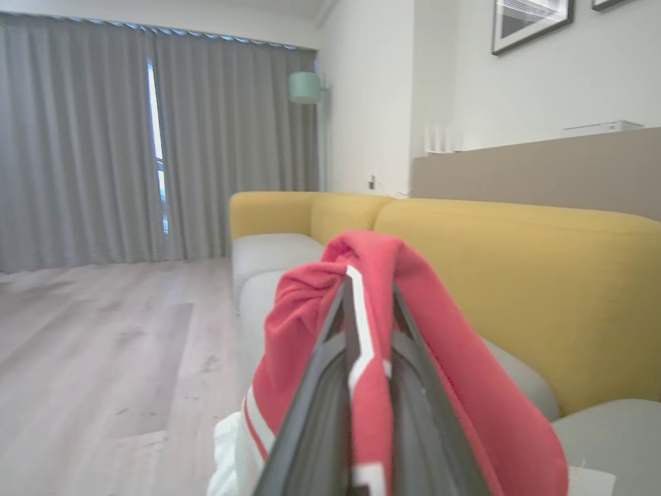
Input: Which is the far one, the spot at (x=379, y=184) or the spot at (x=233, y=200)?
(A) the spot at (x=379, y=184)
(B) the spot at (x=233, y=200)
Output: (B) the spot at (x=233, y=200)
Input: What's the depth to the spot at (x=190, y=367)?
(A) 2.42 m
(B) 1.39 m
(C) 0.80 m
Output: (B) 1.39 m
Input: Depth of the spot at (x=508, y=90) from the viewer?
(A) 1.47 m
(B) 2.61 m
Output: (A) 1.47 m
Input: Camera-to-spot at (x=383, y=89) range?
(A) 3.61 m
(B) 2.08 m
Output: (B) 2.08 m
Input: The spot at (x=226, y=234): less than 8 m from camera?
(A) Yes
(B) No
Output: (A) Yes
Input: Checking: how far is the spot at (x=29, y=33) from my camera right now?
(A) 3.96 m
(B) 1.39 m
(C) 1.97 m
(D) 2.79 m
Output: (D) 2.79 m
